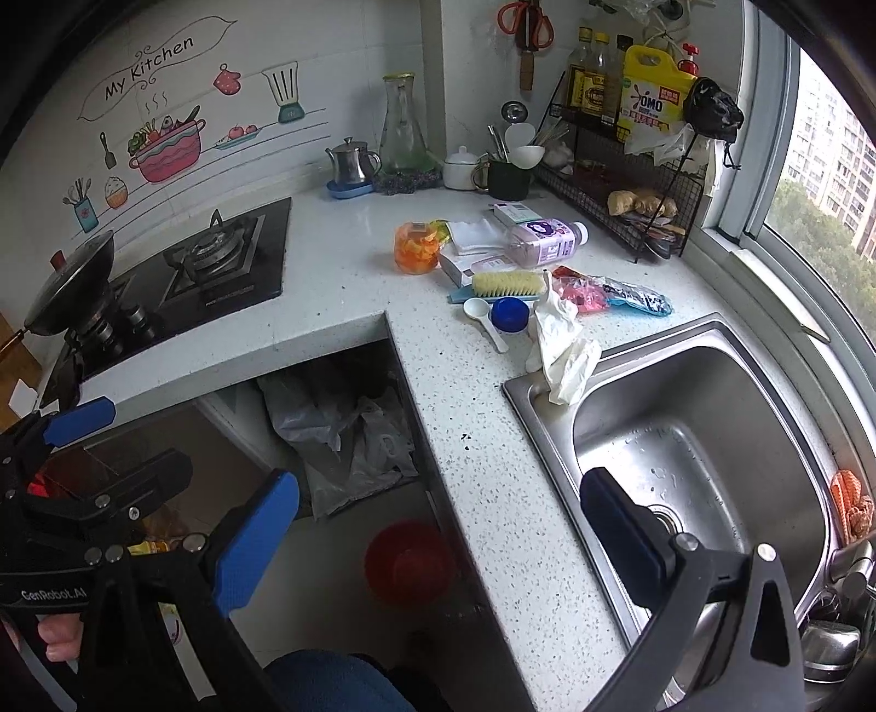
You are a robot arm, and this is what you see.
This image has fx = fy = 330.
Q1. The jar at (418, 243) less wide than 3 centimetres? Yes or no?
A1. No

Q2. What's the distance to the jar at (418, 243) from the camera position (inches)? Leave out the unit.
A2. 16.3

